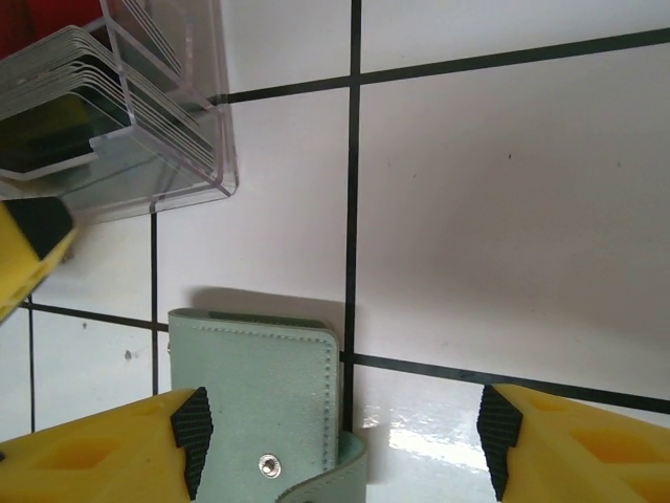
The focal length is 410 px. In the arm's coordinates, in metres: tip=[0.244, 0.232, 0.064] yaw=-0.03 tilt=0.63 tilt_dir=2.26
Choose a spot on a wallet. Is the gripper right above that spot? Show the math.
Wallet: at (257, 383)
Spot straight below the gripper: (411, 354)
Error right in the image ≈ -0.056 m
Error up in the image ≈ -0.014 m
Image right, in the arm's axes = (cos(yaw), sin(yaw)) = (cos(-0.03), sin(-0.03)) = (1.000, -0.030)
Image up, in the arm's axes = (-sin(yaw), cos(yaw)) = (0.030, 1.000)
Move = error right * image right + error up * image up = -0.056 * (1.000, -0.030) + (-0.014) * (0.030, 1.000) = (-0.056, -0.012) m
New position = tip + move = (0.244, 0.232) + (-0.056, -0.012) = (0.188, 0.220) m
Distance to move = sqrt((-0.056)^2 + (-0.012)^2) = 0.057 m
Lined up (within 0.02 m)? 0.057 >= 0.02, so no
